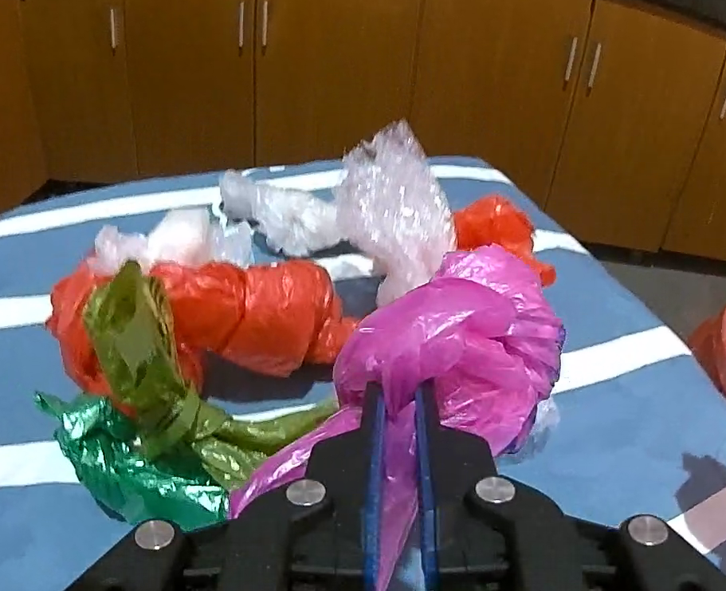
The depth of the pink bag at (458, 344) is 12.3 cm.
In this image, the depth of point (61, 458) is roughly 21.5 cm.
The z-distance from the camera to point (669, 33) is 84.9 cm.
Of point (34, 153) and the striped table at (5, 472), the camera is farther from point (34, 153).
From where the picture was taken, point (661, 127) is about 99.4 cm away.
